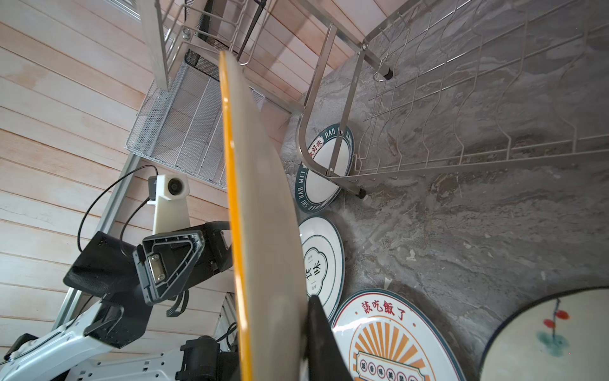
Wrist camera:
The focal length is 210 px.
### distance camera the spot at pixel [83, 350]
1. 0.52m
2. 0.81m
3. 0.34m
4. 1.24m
3.

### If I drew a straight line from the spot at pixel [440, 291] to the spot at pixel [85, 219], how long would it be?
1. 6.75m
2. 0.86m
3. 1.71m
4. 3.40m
2.

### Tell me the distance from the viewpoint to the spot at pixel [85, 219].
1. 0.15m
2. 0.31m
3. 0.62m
3.

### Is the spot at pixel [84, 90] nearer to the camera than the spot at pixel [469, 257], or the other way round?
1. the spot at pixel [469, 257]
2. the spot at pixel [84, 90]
1.

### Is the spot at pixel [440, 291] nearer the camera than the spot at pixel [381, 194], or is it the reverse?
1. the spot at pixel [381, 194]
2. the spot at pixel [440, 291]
2.

